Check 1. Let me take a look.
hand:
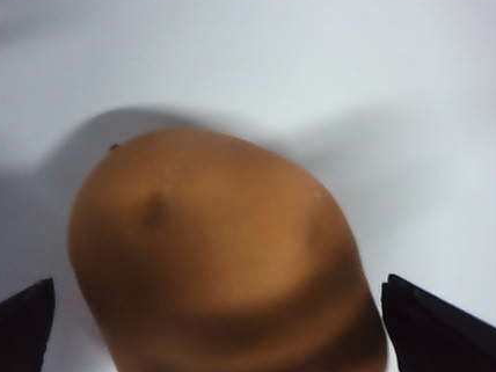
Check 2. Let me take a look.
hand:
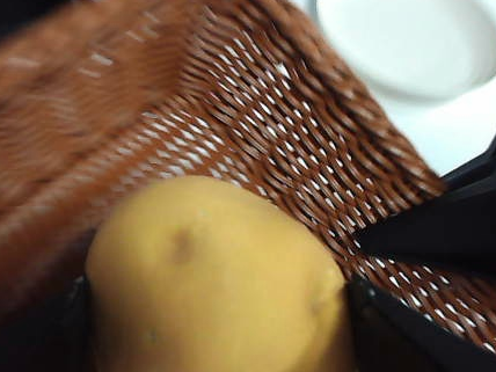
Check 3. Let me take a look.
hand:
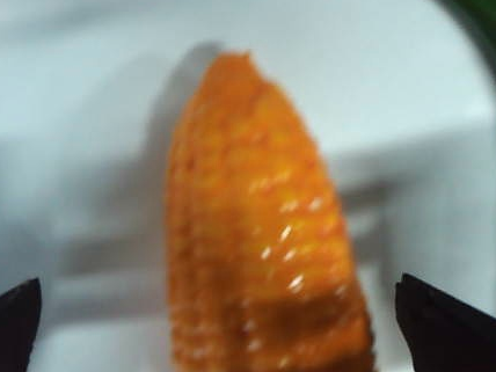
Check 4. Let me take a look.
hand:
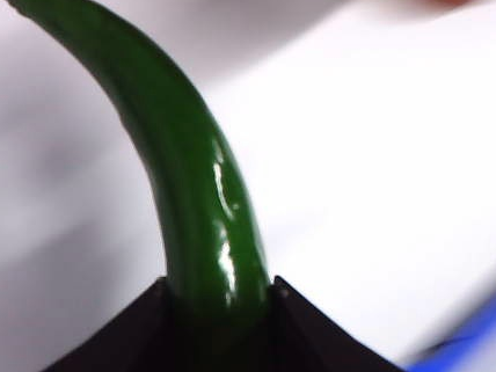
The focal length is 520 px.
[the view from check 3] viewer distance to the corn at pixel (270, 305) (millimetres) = 108
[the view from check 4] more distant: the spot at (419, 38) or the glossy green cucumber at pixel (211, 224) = spot at (419, 38)
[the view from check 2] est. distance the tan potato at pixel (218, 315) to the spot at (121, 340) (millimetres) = 23
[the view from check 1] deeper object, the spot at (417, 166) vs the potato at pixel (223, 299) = spot at (417, 166)
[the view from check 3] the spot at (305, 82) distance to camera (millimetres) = 151
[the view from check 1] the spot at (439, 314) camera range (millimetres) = 110
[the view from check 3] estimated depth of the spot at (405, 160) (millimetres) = 156
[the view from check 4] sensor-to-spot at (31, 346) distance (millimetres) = 218
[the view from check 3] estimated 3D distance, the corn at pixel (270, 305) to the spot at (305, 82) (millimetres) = 70
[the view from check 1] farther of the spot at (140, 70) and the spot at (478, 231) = spot at (478, 231)
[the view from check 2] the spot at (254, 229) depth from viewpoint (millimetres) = 122
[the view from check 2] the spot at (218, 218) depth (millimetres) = 122
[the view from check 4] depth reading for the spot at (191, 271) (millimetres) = 105
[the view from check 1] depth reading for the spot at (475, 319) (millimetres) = 108
